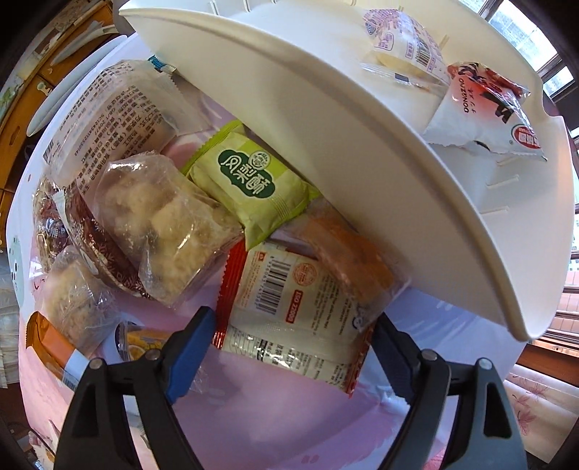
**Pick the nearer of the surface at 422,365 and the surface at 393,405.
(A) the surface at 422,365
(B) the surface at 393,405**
(A)

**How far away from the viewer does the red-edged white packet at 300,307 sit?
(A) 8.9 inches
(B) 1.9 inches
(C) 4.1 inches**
(C)

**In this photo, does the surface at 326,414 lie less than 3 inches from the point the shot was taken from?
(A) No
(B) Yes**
(A)

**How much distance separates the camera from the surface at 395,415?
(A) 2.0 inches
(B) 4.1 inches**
(B)

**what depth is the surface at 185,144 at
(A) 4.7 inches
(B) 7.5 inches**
(A)

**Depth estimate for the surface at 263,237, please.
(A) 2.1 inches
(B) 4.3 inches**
(B)

